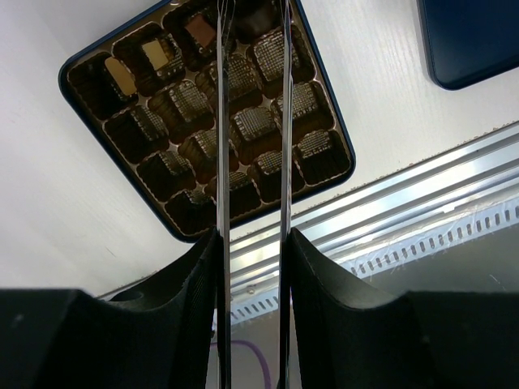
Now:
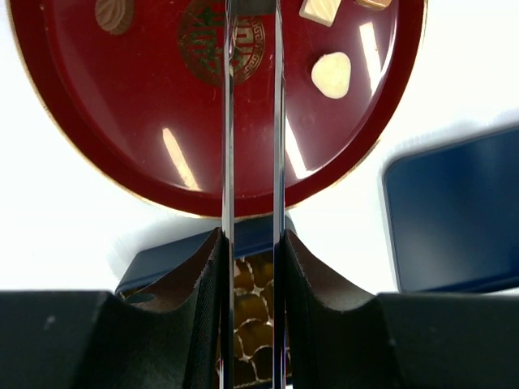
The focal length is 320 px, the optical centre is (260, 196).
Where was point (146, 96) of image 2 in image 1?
out of view
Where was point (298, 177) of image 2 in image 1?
out of view
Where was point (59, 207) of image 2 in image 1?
out of view
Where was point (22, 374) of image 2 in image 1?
on the gripper
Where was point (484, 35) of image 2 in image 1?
out of view
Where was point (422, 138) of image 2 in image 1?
out of view
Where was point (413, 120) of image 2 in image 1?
out of view
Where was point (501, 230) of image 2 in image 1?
out of view
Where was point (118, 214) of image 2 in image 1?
out of view
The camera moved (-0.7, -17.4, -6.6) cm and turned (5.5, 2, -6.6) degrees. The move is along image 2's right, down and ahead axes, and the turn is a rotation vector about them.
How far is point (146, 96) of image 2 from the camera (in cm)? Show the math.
In image 1: out of view, so can't triangulate
Estimated depth: about 27.1 cm
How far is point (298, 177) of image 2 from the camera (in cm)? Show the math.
In image 1: out of view, so can't triangulate
Estimated depth: about 30.0 cm
